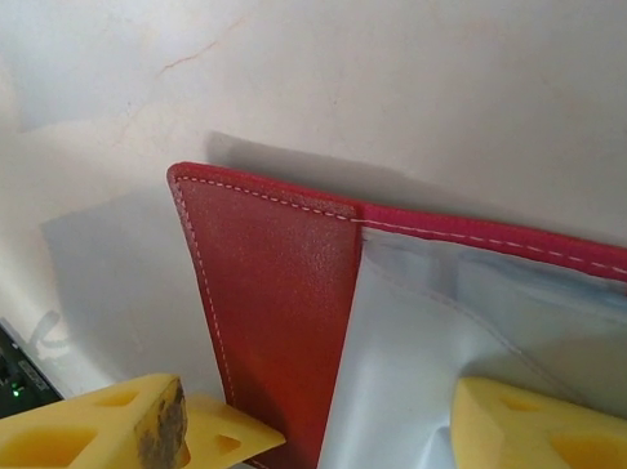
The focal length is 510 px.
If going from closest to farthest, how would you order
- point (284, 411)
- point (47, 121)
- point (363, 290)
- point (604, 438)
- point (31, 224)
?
point (604, 438) < point (363, 290) < point (284, 411) < point (47, 121) < point (31, 224)

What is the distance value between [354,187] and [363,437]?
0.06 meters

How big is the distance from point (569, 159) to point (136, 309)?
17.4cm

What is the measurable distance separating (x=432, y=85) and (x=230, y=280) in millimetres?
75

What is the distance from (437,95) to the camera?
0.08m

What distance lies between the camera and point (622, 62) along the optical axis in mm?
61

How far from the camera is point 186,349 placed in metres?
0.18

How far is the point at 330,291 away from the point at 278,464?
7.6cm

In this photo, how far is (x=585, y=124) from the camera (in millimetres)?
67

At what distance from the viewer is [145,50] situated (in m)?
0.13

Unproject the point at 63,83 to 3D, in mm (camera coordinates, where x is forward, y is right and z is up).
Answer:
(174, -87, 53)

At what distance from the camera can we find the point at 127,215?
17.6 centimetres

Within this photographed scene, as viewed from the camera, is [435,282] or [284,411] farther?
[284,411]

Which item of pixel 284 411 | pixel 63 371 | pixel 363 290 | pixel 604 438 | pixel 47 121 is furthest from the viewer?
pixel 63 371

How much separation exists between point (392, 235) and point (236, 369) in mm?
79

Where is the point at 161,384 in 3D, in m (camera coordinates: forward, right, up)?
(0.085, -0.025, -0.025)

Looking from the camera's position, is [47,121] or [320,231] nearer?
[320,231]

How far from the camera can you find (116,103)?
0.15m

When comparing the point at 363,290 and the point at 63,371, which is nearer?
the point at 363,290

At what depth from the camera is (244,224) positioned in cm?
11.9

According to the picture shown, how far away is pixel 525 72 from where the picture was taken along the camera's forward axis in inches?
2.74

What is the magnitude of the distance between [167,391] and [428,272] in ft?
0.16

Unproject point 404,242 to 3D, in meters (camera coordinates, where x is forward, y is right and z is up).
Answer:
(0.090, 0.016, -0.001)
